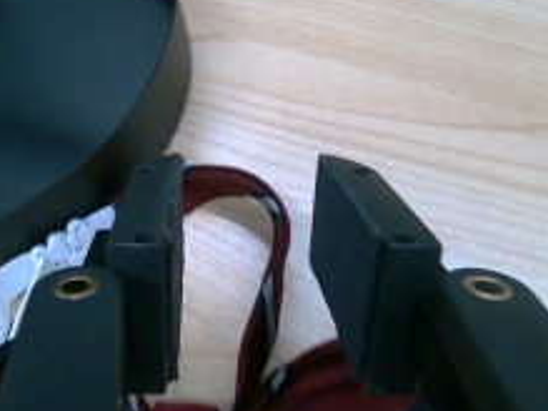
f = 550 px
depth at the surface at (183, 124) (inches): 7.0
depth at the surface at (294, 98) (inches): 7.1
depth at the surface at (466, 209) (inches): 6.4
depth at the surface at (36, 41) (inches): 7.6
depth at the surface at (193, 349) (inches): 5.7
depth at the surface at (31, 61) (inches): 7.4
